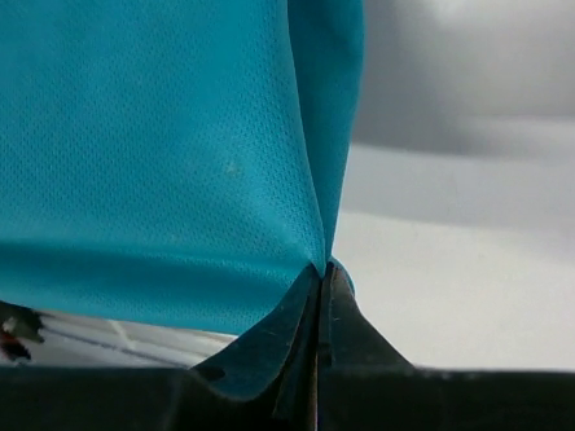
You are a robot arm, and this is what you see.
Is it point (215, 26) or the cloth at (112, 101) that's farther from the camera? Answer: The cloth at (112, 101).
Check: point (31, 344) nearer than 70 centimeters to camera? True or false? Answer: True.
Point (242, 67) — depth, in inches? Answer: 5.6 inches.
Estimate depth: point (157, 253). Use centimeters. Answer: 17.2 centimeters.
